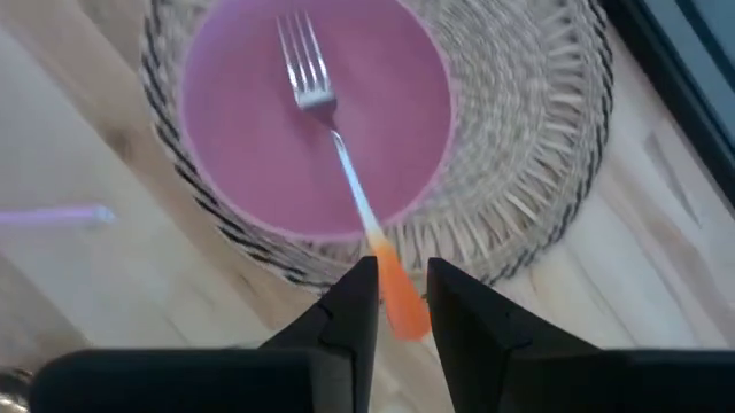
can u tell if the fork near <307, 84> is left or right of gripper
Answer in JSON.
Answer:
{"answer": "left"}
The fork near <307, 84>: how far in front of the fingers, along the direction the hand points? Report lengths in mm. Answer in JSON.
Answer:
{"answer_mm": 160}
